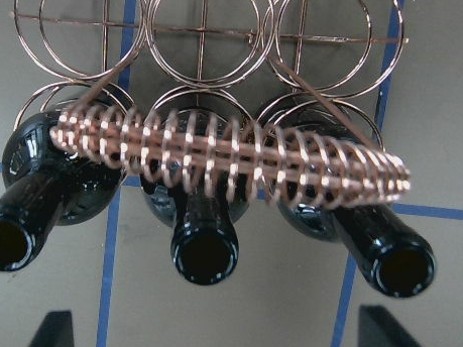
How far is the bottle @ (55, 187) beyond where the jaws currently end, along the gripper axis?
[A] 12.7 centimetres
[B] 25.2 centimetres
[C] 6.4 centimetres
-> C
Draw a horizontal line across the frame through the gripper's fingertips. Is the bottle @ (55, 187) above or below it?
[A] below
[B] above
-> B
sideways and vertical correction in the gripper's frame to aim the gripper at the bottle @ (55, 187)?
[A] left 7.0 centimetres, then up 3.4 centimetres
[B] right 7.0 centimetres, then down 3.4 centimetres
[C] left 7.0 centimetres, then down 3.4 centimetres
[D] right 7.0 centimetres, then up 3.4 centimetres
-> A
